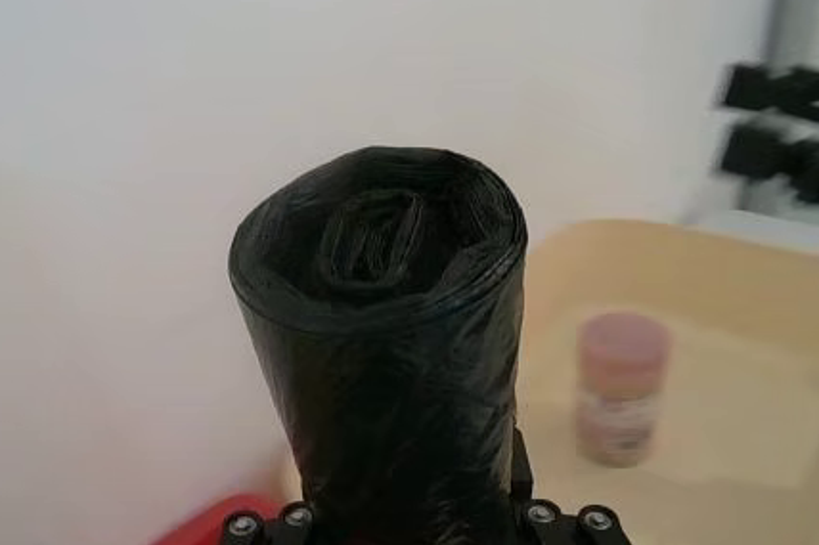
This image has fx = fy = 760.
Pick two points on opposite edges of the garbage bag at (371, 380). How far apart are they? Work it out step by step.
True size ≈ 4.1 cm
Opposite edges: (266, 380), (515, 380)
Apparent size = 515 − 266 = 249 px
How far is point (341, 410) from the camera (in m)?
0.118
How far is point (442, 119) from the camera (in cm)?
40.8
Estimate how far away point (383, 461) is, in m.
0.127
